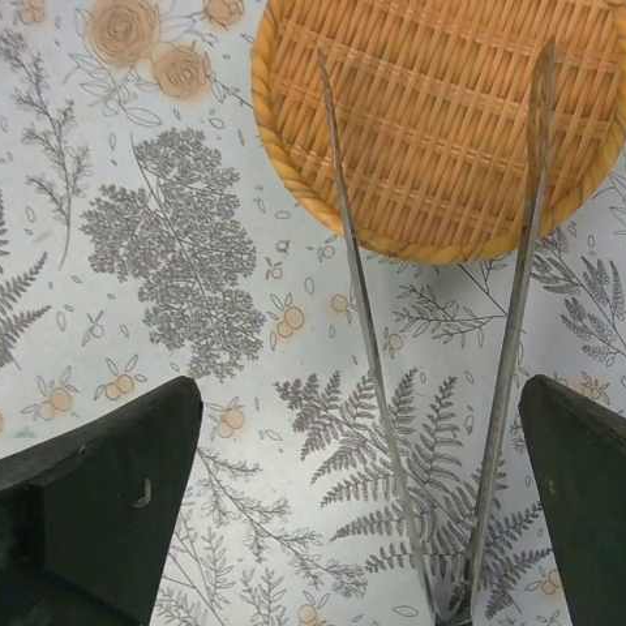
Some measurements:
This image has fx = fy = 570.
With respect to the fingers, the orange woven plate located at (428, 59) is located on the right.
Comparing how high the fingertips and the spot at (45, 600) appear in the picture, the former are higher.
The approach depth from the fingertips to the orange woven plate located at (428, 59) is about 0.19 metres.
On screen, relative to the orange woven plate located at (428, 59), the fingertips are lower.
